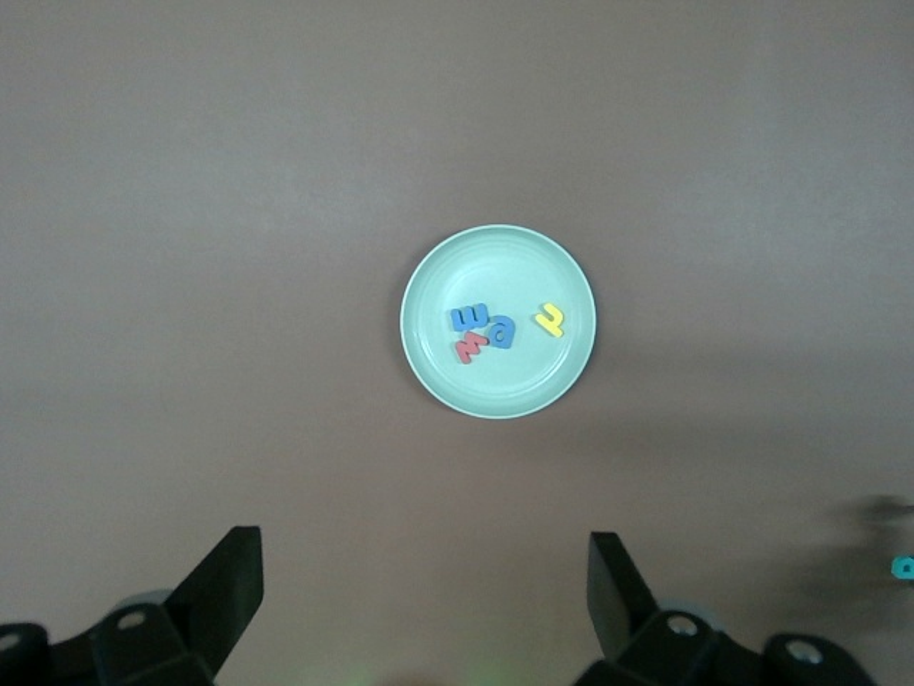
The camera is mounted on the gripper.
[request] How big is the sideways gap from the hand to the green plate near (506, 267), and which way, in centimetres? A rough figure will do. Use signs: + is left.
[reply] -6
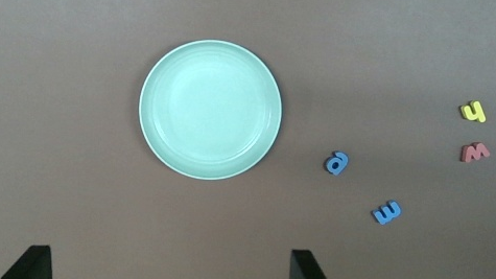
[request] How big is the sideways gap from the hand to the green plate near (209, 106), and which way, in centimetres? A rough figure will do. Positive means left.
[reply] -3
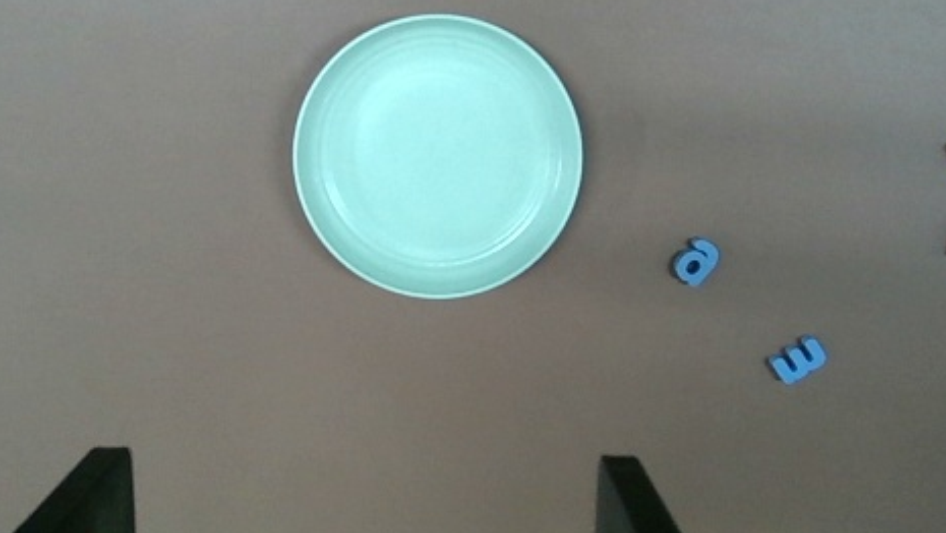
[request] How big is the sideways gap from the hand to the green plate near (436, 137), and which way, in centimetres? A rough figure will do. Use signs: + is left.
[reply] -2
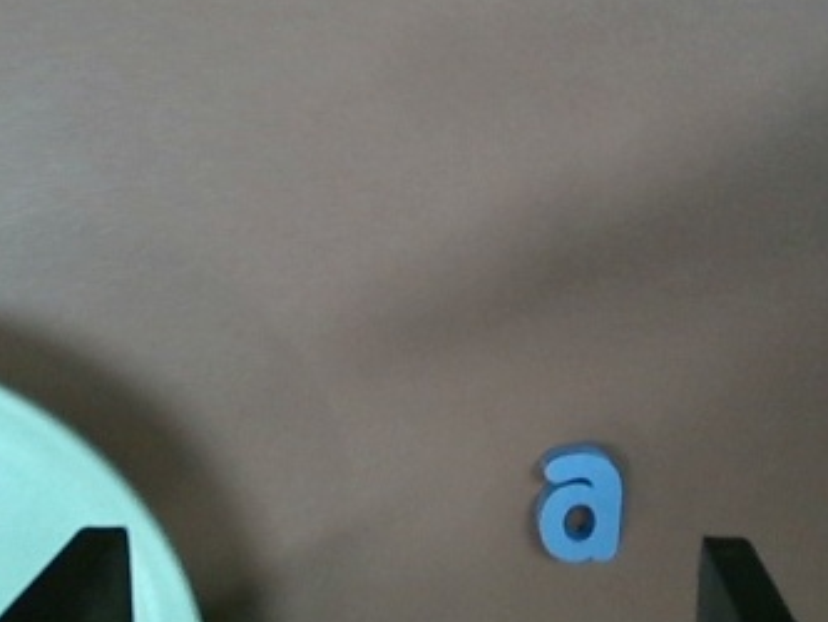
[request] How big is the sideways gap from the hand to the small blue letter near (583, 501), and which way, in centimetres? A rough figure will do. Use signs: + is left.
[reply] -4
